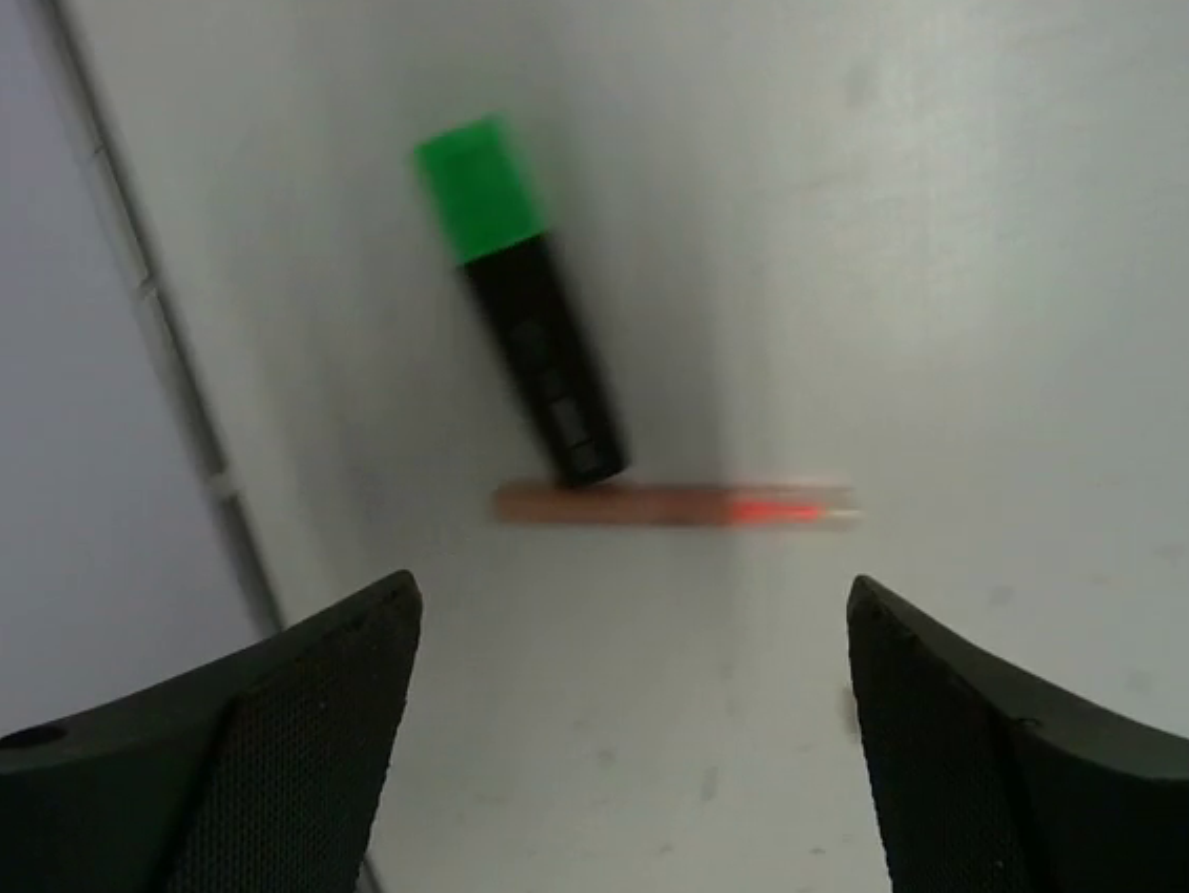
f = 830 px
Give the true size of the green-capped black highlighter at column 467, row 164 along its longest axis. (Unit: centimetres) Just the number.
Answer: 10
